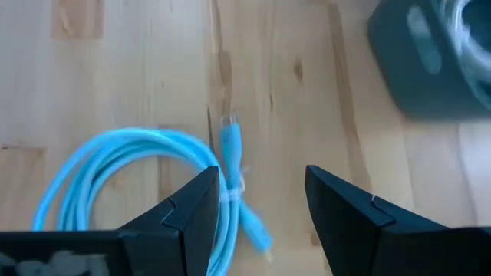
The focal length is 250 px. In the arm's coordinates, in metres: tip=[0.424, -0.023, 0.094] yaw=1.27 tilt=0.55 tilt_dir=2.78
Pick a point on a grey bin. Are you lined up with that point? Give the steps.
Grey bin: pixel (437, 93)
Where the gripper would land: (251, 182)
Gap right in the image ≈ 0.138 m
Gap up in the image ≈ 0.066 m
Image right, in the arm's axes = (cos(yaw), sin(yaw)) = (cos(1.27), sin(1.27)) = (0.296, 0.955)
Image up, in the arm's axes = (-sin(yaw), cos(yaw)) = (-0.955, 0.296)
Move = gap right × image right + gap up × image up = 0.138 × (0.296, 0.955) + 0.066 × (-0.955, 0.296) = (-0.022, 0.151) m
Target = tip + move = (0.424, -0.023) + (-0.022, 0.151) = (0.402, 0.128) m
Length of the move = √((-0.022)² + 0.151²) = 0.153 m
Lined up (within 0.02 m)? 0.153 ≥ 0.02, so no
